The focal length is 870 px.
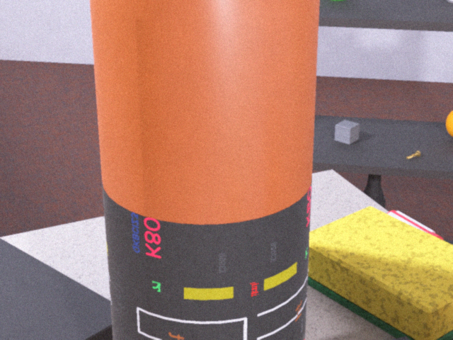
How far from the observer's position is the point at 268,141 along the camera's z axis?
1.049 ft

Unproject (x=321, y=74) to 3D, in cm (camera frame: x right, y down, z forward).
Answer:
(36.5, -36.7, 332.9)

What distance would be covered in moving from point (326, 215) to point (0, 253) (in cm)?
24.7

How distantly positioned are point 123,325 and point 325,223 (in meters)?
0.307

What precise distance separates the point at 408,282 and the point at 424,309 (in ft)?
0.088

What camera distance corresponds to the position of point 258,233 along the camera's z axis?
1.095 ft

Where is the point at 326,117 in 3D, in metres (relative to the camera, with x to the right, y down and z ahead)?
(0.236, -0.123, 2.050)

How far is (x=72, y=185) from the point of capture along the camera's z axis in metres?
2.474

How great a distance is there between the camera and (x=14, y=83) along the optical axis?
3.266m

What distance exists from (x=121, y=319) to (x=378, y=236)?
247 mm

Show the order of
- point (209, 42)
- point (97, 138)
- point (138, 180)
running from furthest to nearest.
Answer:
point (97, 138) → point (138, 180) → point (209, 42)

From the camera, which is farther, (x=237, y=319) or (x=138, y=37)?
(x=237, y=319)

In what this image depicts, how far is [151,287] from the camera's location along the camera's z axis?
1.132 feet

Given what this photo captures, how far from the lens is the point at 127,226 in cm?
34.1

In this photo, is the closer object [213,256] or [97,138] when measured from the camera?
[213,256]

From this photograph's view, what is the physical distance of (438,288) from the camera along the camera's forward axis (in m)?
0.512

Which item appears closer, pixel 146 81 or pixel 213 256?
pixel 146 81

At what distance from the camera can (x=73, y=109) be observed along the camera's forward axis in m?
3.017

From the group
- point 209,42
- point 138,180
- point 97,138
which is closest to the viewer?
point 209,42

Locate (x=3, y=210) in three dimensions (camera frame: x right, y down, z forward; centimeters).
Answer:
(-59.9, 10.8, 233.7)

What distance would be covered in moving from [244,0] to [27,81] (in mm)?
3098

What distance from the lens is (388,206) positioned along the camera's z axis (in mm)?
2350

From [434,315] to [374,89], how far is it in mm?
2757
